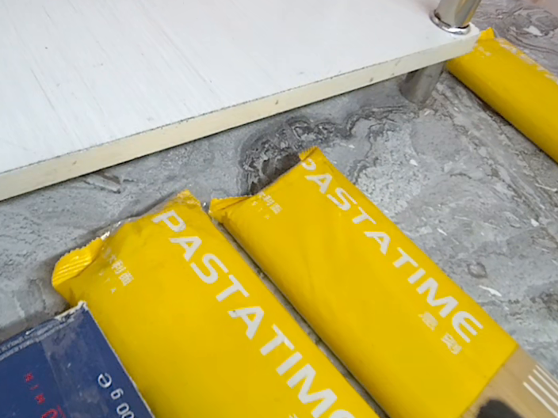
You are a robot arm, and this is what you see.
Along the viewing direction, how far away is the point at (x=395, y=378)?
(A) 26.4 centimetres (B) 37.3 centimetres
A
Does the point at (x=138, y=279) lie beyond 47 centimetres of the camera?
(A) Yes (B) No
B
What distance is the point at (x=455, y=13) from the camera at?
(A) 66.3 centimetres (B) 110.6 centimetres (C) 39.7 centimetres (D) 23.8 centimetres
C
